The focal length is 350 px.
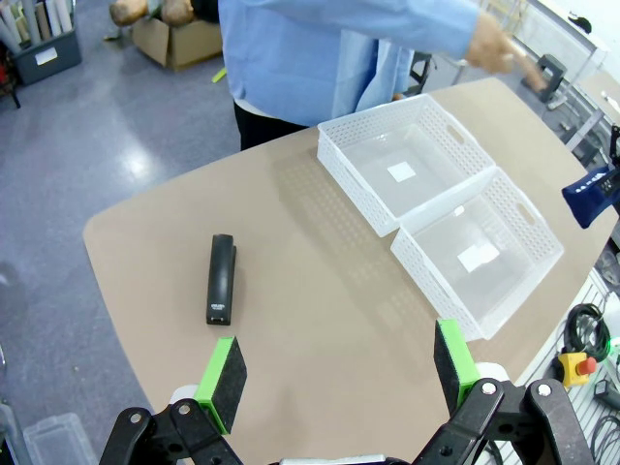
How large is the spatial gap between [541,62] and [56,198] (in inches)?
161.48

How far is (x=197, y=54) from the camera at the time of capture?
1.99m

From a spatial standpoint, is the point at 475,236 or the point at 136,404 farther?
the point at 136,404

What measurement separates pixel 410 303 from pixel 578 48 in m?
3.98

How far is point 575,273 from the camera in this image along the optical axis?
2.035 ft

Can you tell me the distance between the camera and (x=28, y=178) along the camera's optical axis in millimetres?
1486

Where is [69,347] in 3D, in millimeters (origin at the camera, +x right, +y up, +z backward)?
(-990, -445, -1147)

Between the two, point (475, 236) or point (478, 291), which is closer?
point (478, 291)

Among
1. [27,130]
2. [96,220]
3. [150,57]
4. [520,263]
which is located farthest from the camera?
[150,57]

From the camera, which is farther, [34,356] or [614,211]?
[34,356]

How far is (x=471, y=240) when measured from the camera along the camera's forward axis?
1.968 ft

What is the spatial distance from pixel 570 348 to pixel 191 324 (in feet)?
2.80

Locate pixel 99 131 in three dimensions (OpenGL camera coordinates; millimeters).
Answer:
(-1231, 620, -1716)

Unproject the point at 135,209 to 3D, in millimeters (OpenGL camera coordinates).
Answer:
(-282, 45, -513)

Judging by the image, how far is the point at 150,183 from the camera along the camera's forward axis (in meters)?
1.60

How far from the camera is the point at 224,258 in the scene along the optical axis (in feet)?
1.47

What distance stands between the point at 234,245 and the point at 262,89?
34.2cm

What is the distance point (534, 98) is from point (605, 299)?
2.84 m

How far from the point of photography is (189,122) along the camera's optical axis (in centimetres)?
182.8

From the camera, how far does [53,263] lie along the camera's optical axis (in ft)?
4.29

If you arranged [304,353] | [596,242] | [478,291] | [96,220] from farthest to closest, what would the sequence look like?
[596,242] → [478,291] → [96,220] → [304,353]

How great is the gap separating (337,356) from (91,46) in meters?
2.98

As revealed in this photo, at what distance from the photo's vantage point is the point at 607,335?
0.67m
